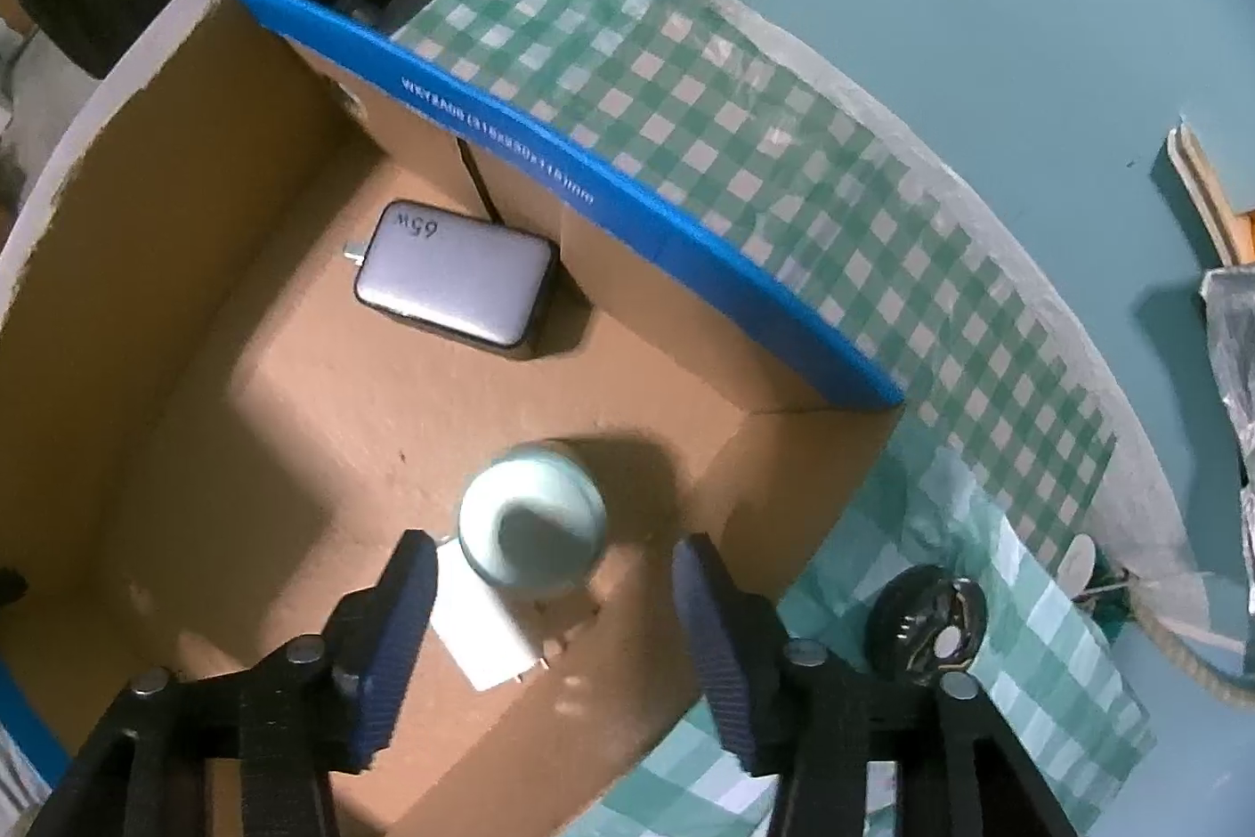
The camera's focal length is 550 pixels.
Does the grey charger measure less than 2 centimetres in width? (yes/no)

No

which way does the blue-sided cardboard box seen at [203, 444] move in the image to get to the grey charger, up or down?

Up

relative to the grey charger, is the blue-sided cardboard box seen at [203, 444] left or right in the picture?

Left

